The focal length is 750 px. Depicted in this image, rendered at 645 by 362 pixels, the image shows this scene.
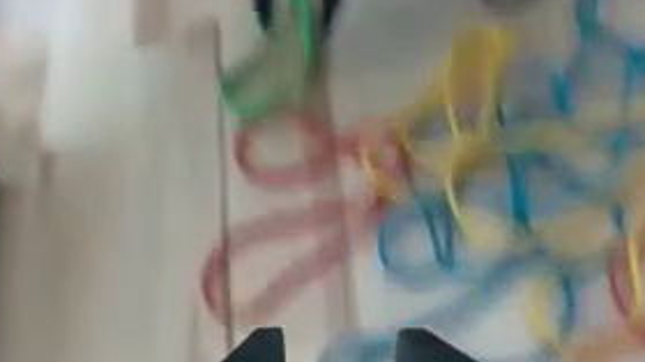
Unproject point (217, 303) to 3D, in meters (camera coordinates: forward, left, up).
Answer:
(0.256, 0.037, -0.043)

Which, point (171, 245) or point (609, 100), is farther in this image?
point (171, 245)

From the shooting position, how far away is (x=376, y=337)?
9.17 inches

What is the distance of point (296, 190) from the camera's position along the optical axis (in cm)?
27.0

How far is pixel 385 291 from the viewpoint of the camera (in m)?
0.240

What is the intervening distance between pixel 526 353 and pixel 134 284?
13.9 cm

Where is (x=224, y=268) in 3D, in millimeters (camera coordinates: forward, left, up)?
(262, 35, -31)

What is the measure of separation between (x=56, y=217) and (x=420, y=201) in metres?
0.148

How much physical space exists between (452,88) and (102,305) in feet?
0.491

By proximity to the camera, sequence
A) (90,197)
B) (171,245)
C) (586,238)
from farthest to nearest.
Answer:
(90,197) → (171,245) → (586,238)

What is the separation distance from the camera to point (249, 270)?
0.848ft

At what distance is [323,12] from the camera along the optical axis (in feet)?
0.888

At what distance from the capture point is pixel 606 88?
255mm

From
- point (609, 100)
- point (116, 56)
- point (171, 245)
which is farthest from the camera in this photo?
point (116, 56)

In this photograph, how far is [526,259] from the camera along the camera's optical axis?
232 mm

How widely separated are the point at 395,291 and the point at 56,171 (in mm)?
159

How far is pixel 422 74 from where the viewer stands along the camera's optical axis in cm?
28.0

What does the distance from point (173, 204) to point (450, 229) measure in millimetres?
106

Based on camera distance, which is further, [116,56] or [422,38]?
[116,56]

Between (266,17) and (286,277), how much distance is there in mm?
96

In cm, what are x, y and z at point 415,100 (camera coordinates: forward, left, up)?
(27.5, -3.3, 2.9)

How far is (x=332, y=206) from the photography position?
26.2 centimetres

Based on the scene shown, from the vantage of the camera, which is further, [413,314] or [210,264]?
[210,264]
